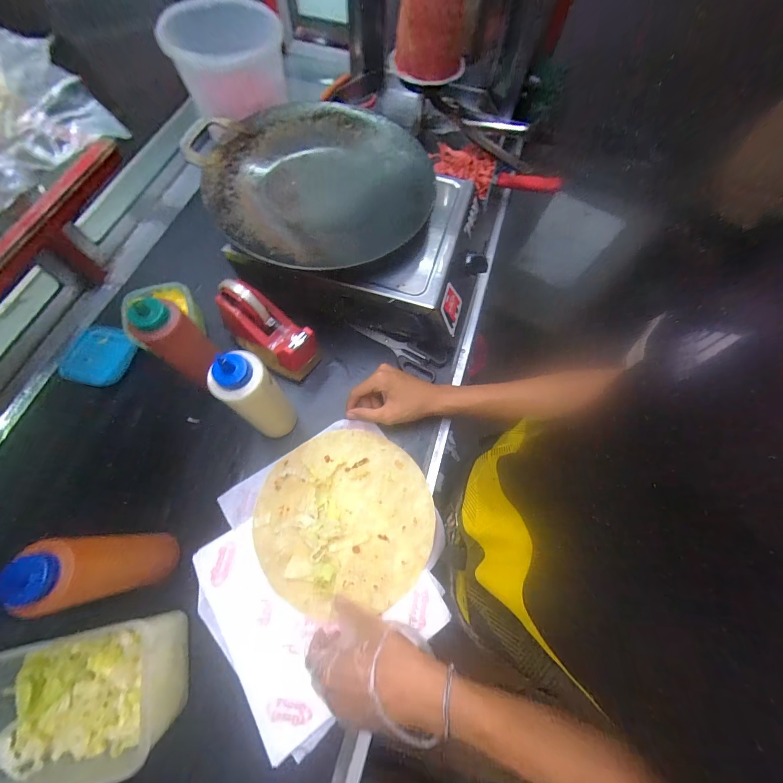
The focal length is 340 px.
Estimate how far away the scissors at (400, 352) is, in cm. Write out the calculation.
Opposite edges: (351, 325), (442, 366)
Actual size parallel to the image plane: about 17.3 cm
Size in the image = sqrt((442 - 351)^2 + (366 - 325)^2) = 100 px
Depth = focal length * actual size / size in the image = 340 * 17.3 / 100 = 58.8 cm
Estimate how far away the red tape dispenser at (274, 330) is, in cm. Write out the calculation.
Opposite edges: (216, 295), (315, 366)
Actual size parallel to the image plane: about 19.3 cm
Size in the image = sqrt((315 - 216)^2 + (366 - 295)^2) = 122 px
Depth = focal length * actual size / size in the image = 340 * 19.3 / 122 = 53.8 cm
